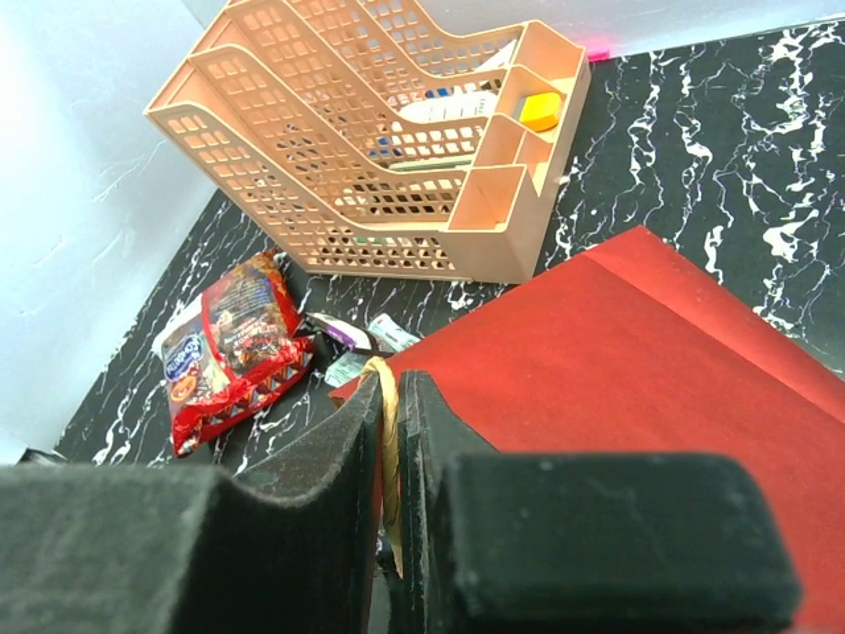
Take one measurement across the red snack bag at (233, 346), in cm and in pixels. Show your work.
Real size ≈ 18.1 cm
Opposite edges: (166, 389), (295, 309)
Size in pixels = √((295 - 166)² + (389 - 309)²) = 152 px
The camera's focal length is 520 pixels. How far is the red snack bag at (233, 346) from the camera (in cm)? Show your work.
Distance from the camera = focal length × real size / size in pixels = 520 × 18.1 / 152 = 61.9 cm
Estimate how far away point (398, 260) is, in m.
0.594
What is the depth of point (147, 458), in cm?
65.8
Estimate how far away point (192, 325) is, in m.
0.646
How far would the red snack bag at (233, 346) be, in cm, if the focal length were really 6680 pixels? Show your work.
Distance from the camera = focal length × real size / size in pixels = 6680 × 18.1 / 152 = 795.4 cm
